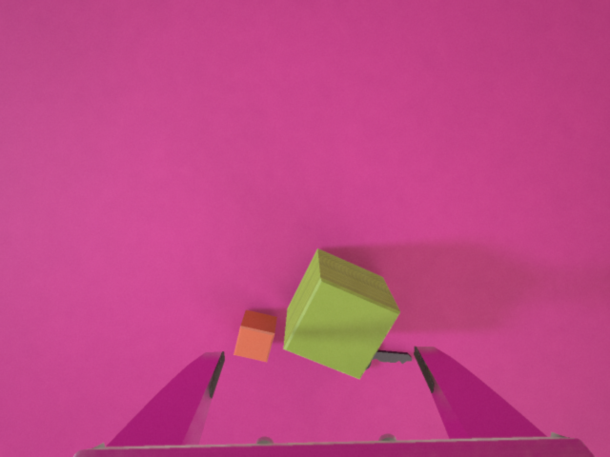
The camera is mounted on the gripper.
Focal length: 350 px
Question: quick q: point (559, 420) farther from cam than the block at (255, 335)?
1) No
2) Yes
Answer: 2)

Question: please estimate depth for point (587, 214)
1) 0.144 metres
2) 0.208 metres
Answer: 2)

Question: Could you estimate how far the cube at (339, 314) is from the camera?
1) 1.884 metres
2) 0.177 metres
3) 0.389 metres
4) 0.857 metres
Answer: 2)

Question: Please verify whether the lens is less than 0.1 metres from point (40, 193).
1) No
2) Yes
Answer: 1)

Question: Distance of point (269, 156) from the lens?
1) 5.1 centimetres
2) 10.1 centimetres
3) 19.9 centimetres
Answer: 3)

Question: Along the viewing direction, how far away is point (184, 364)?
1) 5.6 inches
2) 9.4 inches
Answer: 2)

